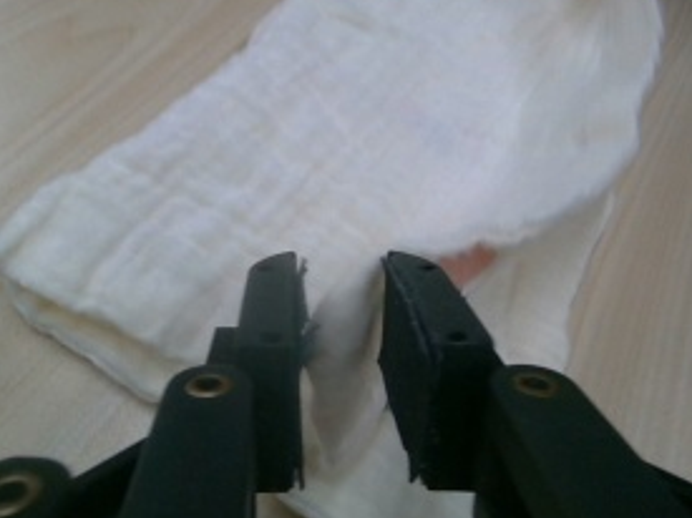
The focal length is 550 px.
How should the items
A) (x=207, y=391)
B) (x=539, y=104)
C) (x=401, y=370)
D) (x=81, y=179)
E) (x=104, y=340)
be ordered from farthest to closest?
(x=539, y=104) > (x=81, y=179) > (x=104, y=340) > (x=401, y=370) > (x=207, y=391)

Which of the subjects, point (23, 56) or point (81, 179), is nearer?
point (81, 179)

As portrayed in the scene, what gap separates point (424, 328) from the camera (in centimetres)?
8.2

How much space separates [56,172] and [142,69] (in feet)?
0.175

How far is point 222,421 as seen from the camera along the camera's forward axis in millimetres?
63

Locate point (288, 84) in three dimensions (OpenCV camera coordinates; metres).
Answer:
(-0.020, -0.060, 0.188)

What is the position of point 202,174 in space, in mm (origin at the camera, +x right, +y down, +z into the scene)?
(-44, -25, 161)

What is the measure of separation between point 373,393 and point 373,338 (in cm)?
1.4

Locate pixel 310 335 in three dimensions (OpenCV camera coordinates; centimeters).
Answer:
(-0.8, 1.6, 11.4)

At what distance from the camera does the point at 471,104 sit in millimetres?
200

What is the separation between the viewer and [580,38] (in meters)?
0.226

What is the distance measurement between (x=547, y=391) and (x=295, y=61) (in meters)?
0.157

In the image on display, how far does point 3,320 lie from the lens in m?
0.124

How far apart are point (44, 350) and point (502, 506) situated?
10.6 cm

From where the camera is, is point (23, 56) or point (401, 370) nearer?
point (401, 370)

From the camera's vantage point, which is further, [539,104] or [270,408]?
[539,104]

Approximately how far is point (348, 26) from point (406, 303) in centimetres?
15.8

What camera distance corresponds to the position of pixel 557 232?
17.7 centimetres

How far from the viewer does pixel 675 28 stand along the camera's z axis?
0.879 feet

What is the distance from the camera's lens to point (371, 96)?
0.631 feet

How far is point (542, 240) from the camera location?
0.174 m

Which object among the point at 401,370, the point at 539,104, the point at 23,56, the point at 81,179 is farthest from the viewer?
the point at 539,104

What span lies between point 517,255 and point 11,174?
0.494 feet
